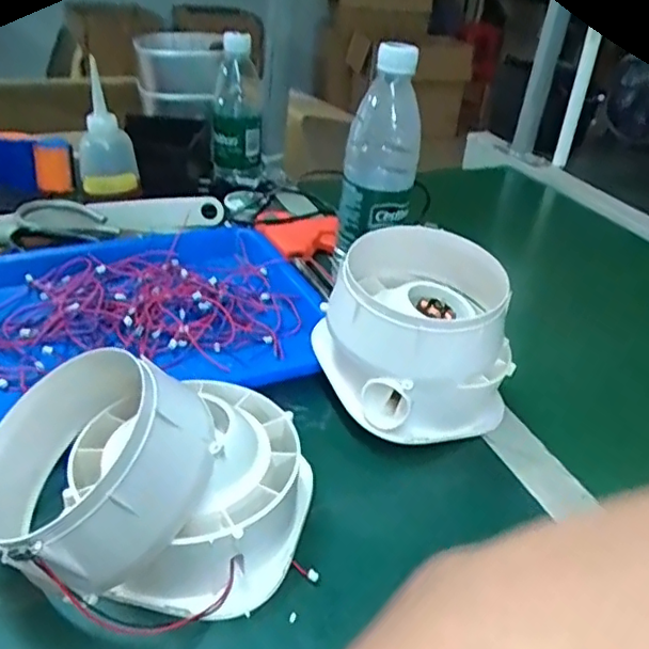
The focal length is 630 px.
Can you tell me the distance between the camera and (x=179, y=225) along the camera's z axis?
2.138 ft

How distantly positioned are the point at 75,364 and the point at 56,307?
0.20 m

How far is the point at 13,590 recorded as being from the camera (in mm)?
337

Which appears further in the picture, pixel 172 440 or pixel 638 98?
pixel 638 98

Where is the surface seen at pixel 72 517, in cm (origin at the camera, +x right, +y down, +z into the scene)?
(-11.4, 8.7, 28.5)

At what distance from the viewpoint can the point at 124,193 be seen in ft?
2.28

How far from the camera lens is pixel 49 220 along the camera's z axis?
2.075ft

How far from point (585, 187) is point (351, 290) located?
0.74m

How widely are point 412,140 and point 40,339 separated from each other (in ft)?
1.13

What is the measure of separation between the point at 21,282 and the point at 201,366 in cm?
19.8

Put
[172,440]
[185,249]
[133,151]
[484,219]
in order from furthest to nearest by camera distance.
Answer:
[484,219] → [133,151] → [185,249] → [172,440]

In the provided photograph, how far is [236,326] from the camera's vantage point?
1.752 ft

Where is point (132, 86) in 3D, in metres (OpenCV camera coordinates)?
(-0.262, -0.325, 0.865)

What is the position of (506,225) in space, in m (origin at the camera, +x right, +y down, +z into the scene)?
(0.324, -0.176, 1.125)

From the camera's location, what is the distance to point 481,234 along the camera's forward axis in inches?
44.93

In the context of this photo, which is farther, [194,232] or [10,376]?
[194,232]

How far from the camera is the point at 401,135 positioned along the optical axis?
0.53 meters

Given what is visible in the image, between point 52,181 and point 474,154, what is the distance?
71.0cm

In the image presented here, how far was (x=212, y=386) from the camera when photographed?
411mm

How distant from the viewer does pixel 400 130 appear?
0.53 meters

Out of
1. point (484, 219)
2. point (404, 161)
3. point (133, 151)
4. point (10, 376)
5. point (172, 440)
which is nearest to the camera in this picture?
point (172, 440)

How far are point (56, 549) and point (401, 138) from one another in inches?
15.63

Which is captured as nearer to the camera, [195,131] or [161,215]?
[161,215]
